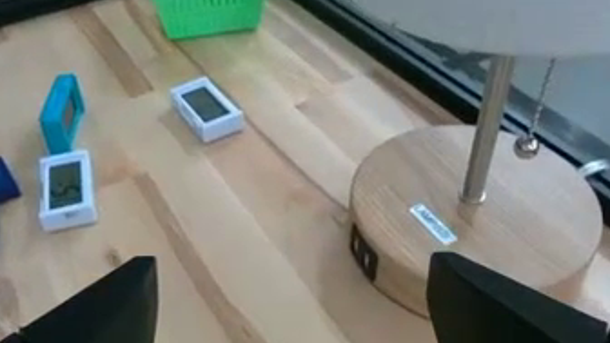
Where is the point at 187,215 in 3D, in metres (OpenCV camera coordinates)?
(-0.079, 0.029, 0.389)

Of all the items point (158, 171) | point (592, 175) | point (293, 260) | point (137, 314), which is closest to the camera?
point (137, 314)

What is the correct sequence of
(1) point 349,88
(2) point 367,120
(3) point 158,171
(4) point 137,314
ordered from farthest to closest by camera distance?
1. (1) point 349,88
2. (2) point 367,120
3. (3) point 158,171
4. (4) point 137,314

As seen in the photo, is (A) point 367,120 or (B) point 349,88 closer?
(A) point 367,120

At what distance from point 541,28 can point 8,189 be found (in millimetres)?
346

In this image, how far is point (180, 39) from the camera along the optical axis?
1.856 ft

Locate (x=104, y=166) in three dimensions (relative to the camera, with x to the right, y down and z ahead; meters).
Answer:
(-0.149, -0.004, 0.427)

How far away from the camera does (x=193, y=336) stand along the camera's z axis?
0.32 meters

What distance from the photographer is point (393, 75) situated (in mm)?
515

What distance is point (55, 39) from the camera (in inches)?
22.55

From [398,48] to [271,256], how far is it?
0.802 feet

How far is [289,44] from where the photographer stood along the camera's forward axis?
55.7 centimetres

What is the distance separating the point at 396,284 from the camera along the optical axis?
328 millimetres

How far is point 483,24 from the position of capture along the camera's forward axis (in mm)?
205

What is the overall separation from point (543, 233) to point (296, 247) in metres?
0.14

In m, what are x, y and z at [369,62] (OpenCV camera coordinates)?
(0.055, -0.096, 0.530)

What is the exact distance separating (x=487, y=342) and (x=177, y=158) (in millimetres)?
368

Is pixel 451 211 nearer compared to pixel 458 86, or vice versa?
pixel 451 211

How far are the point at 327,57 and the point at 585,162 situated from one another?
235 millimetres

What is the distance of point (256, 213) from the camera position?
39.0 centimetres

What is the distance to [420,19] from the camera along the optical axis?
0.712 feet

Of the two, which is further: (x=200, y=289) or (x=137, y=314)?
(x=200, y=289)

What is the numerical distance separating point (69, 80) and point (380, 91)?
0.823ft
